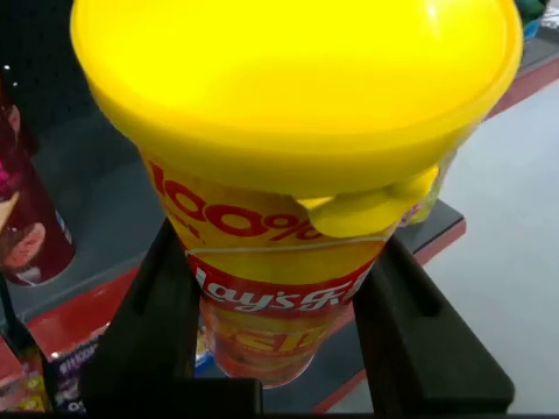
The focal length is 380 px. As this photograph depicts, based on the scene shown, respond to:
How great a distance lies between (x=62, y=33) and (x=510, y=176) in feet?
6.461

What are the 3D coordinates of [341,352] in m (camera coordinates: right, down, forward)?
(0.189, 0.439, 1.173)

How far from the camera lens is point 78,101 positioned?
503 mm

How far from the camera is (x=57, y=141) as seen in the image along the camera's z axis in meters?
0.463

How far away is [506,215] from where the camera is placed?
5.624 feet

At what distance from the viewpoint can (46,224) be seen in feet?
0.936

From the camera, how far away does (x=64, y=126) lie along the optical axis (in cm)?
49.2

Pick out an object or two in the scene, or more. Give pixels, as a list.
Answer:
- yellow lid (296, 139)

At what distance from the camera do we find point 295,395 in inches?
41.98

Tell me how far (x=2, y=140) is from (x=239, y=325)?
0.777ft

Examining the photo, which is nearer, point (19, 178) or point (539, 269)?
point (19, 178)

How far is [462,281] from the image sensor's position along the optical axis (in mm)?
1485

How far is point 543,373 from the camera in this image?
1.284 meters

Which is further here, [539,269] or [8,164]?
[539,269]

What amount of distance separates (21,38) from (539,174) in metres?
2.127

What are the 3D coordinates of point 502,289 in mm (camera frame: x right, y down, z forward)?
(823, 298, 1475)

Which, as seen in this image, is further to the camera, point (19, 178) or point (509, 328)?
point (509, 328)

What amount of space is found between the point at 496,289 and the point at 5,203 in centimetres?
160.6
